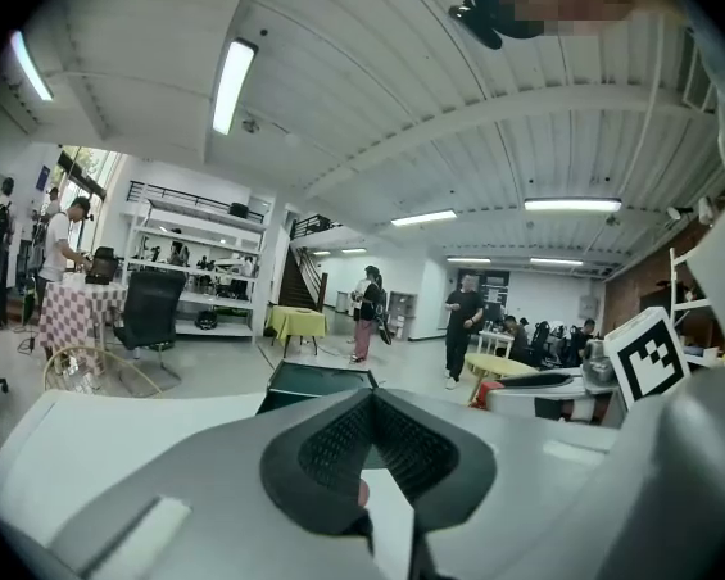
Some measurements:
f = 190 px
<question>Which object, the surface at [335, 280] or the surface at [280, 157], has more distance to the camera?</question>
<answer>the surface at [335, 280]</answer>
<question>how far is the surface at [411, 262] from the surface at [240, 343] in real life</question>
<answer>4.41 m</answer>
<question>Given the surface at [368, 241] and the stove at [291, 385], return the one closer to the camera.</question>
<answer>stove not found</answer>
